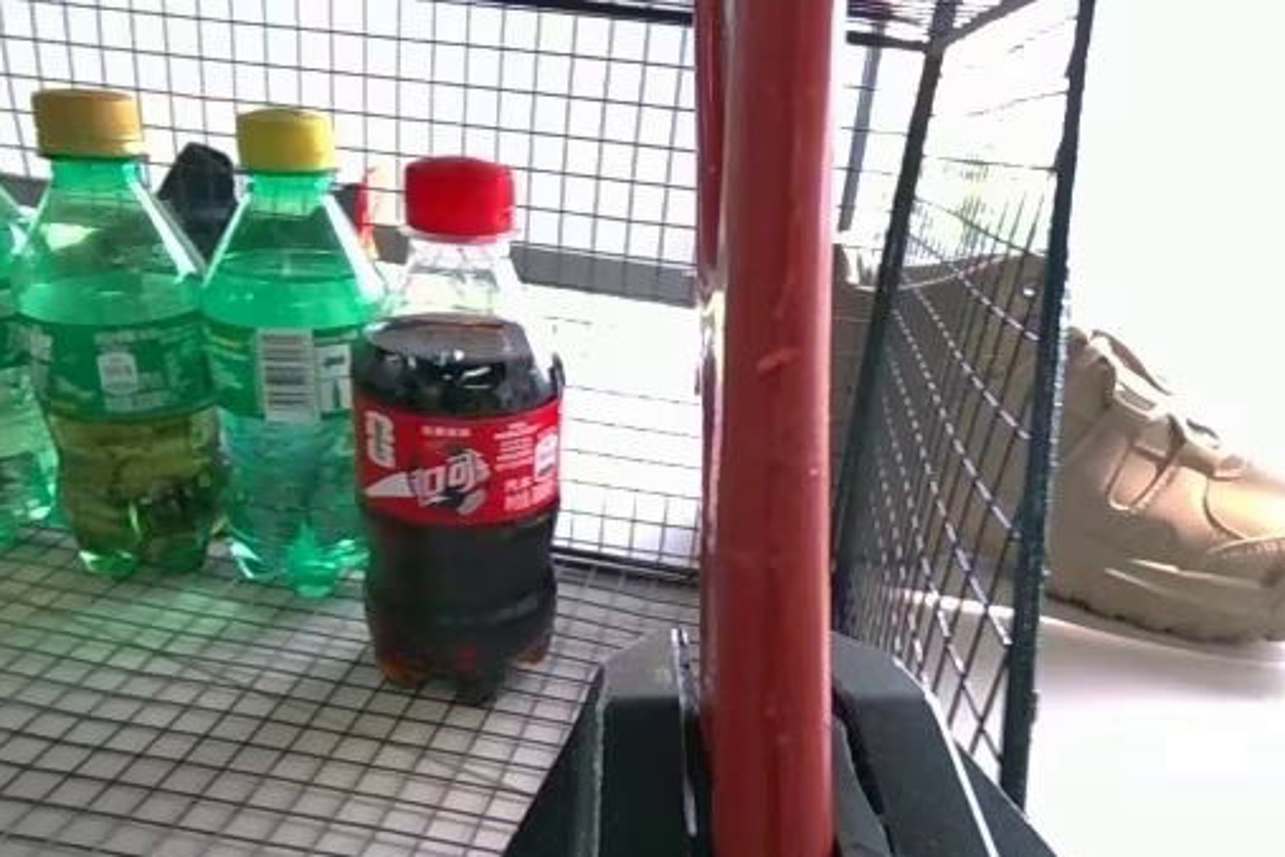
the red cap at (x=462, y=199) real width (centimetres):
3
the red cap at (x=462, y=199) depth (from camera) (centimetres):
26
